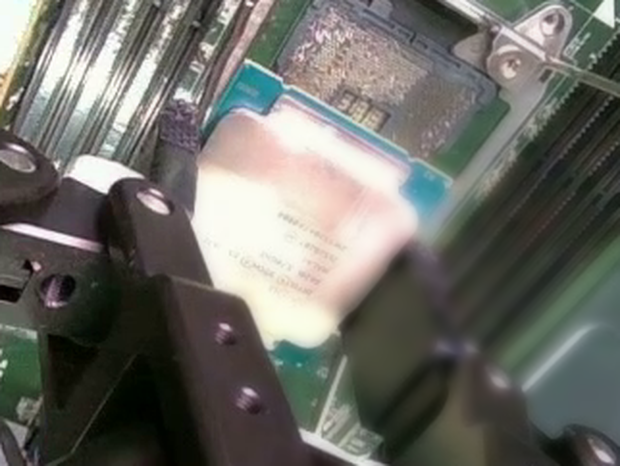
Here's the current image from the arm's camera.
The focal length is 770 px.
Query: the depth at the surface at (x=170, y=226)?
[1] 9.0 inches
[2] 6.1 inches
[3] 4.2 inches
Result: 3
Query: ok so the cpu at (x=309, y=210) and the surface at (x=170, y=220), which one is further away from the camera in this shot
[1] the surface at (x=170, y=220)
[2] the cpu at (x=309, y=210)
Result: 2
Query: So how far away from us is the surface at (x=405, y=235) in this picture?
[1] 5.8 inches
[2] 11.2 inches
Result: 1
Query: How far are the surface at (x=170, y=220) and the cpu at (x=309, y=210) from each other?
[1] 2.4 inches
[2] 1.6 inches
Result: 2
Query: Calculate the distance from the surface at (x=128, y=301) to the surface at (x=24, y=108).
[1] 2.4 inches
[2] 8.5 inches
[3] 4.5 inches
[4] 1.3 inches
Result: 3
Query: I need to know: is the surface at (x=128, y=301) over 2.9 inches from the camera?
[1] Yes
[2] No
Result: 1
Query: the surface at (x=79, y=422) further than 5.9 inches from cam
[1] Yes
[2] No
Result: 2
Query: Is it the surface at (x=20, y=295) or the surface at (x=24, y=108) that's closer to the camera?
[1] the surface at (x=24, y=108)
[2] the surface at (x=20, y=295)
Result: 2
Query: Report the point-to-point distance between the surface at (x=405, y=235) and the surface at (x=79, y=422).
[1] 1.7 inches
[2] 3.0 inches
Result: 2
